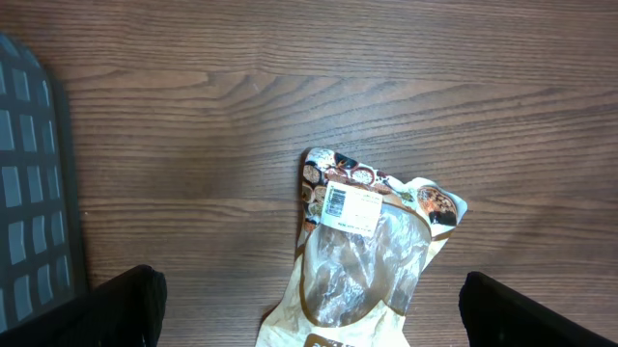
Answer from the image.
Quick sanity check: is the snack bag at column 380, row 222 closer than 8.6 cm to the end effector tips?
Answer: No
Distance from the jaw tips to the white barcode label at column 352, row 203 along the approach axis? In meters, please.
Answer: Roughly 0.16 m
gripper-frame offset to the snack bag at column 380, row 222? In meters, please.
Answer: 0.06 m right / 0.08 m down / 0.16 m forward
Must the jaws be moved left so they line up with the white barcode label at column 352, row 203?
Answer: No
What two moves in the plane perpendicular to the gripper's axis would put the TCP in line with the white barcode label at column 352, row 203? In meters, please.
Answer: 0.04 m right / 0.07 m down
